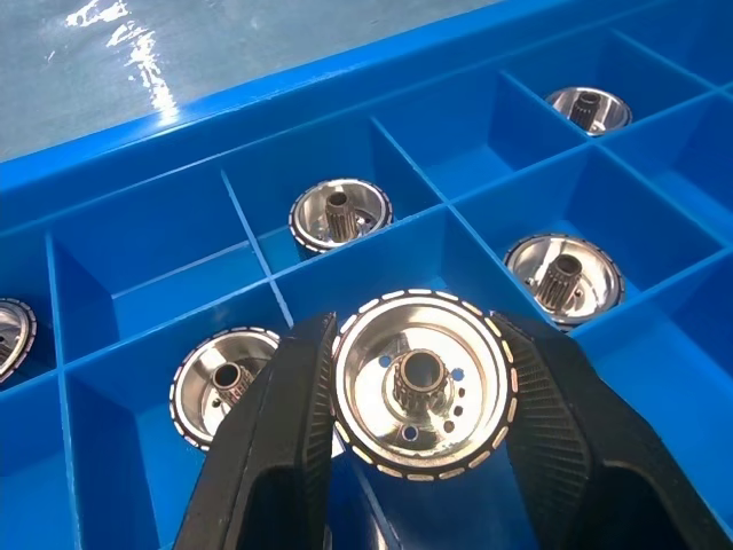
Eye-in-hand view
Input: I want to know how far pixel 239,72 is from the camera. Answer in centimetres.
Output: roughly 28.0 cm
Input: What's the camera depth reading for the metal rollers @ 419,380? Answer in centimetres.
Output: roughly 9.4 cm
Input: Guess how far pixel 165,366 is from the lens. Answer in centimetres.
Output: roughly 12.9 cm
